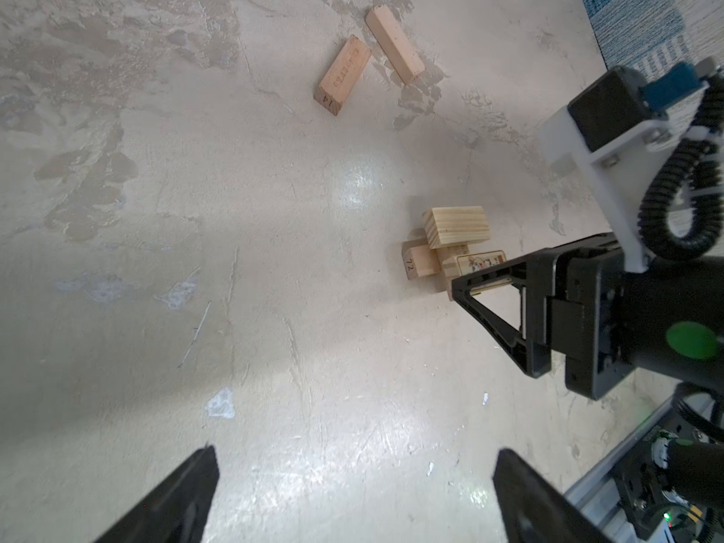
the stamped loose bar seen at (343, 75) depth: 10 in.
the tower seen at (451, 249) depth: 10 in.
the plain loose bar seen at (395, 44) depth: 12 in.
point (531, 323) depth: 7 in.
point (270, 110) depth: 10 in.
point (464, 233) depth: 10 in.
